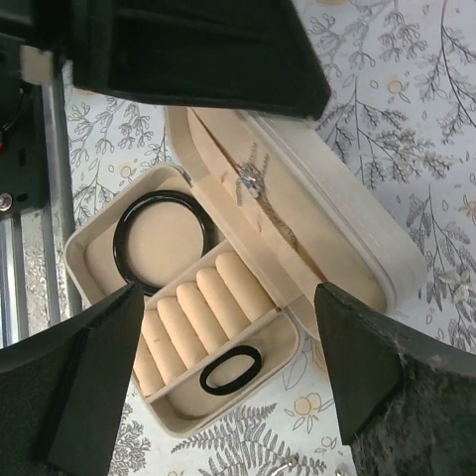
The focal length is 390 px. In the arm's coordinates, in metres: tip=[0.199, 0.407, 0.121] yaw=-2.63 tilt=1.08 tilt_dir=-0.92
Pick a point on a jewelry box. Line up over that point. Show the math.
Jewelry box: at (295, 225)
Spot straight below the gripper: (267, 300)
Gap right in the image ≈ 0.021 m
Gap up in the image ≈ 0.037 m
Image right, in the arm's axes = (cos(yaw), sin(yaw)) = (cos(-2.63), sin(-2.63)) = (-0.872, -0.490)
Image up, in the arm's axes = (-sin(yaw), cos(yaw)) = (0.490, -0.872)
Move = gap right × image right + gap up × image up = 0.021 × (-0.872, -0.490) + 0.037 × (0.490, -0.872) = (0.000, -0.043) m
Goal = tip + move = (0.199, 0.407) + (0.000, -0.043) = (0.199, 0.364) m
Length of the move = √(0.000² + (-0.043)²) = 0.043 m
Lined up to begin with (within 0.02 m)? 0.043 ≥ 0.02, so no
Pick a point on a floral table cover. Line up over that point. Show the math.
Floral table cover: at (433, 118)
Spot straight below the gripper: (267, 300)
Gap right in the image ≈ 0.106 m
Gap up in the image ≈ 0.116 m
Image right, in the arm's axes = (cos(yaw), sin(yaw)) = (cos(-2.63), sin(-2.63)) = (-0.872, -0.490)
Image up, in the arm's axes = (-sin(yaw), cos(yaw)) = (0.490, -0.872)
Move = gap right × image right + gap up × image up = 0.106 × (-0.872, -0.490) + 0.116 × (0.490, -0.872) = (-0.036, -0.153) m
Goal = tip + move = (0.199, 0.407) + (-0.036, -0.153) = (0.163, 0.254) m
Length of the move = √((-0.036)² + (-0.153)²) = 0.157 m
Lined up to begin with (within 0.02 m)? 0.157 ≥ 0.02, so no
